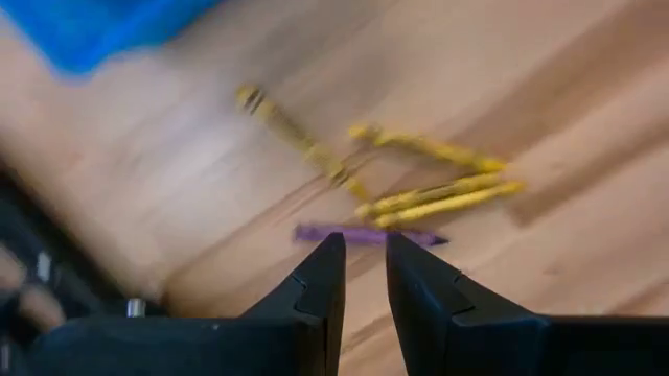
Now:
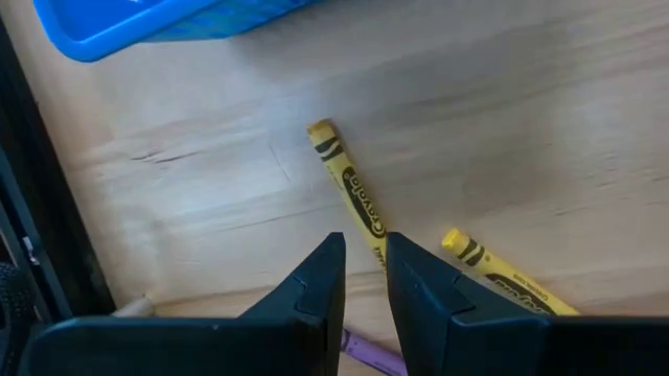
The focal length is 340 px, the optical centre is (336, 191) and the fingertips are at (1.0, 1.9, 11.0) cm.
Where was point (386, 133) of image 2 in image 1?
[288, 77]
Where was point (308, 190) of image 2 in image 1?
[249, 139]
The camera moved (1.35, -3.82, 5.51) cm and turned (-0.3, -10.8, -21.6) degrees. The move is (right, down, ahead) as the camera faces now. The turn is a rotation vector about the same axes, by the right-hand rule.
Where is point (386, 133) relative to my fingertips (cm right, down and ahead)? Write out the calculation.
Same point in image 1: (288, 77)
Lens distortion: small
Without the rotation = (288, 77) rotated by (0.3, 10.8, 21.6) degrees = (397, 77)
Shift in y = 77 - 133 = -56 px
Pixels from centre = 77 - 191 = -114 px
Depth = (focal length · move down - pixels from centre · move ahead) / shift = (340 · (-3.82) - (-114) · 5.51) / (-56) = (-1298.8 - (-628.14)) / (-56) = -670.66 / (-56) = 12.0 cm
Right of the camera = (x - centre x) · depth / focal length = (386 - 336) · 12.0 / 340 = 1.8 cm
Down from the camera = (y - centre y) · depth / focal length = (133 - 191) · 12.0 / 340 = -2.0 cm
Offset = (right, down, depth) - fingertips = (1.8, -2.0, 12.0) - (1.0, 1.9, 11.0) = (0.8, -3.9, 1.0) cm
Would closing now pinch that exact spot? no
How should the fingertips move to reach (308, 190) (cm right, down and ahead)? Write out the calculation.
Same point in image 1: (249, 139)
Lens distortion: small
Without the rotation = (249, 139) rotated by (0.3, 10.8, 21.6) degrees = (338, 123)
Shift in y = 123 - 190 = -67 px
Pixels from centre = 123 - 191 = -68 px
Depth = (focal length · move down - pixels from centre · move ahead) / shift = (340 · (-3.82) - (-68) · 5.51) / (-67) = (-1298.8 - (-374.68)) / (-67) = -924.12 / (-67) = 13.8 cm
Right of the camera = (x - centre x) · depth / focal length = (308 - 336) · 13.8 / 340 = -1.1 cm
Down from the camera = (y - centre y) · depth / focal length = (190 - 191) · 13.8 / 340 = 0.0 cm
Offset = (right, down, depth) - fingertips = (-1.1, 0.0, 13.8) - (1.0, 1.9, 11.0) = (-2.1, -1.9, 2.8) cm
Would closing now pinch that exact spot? no
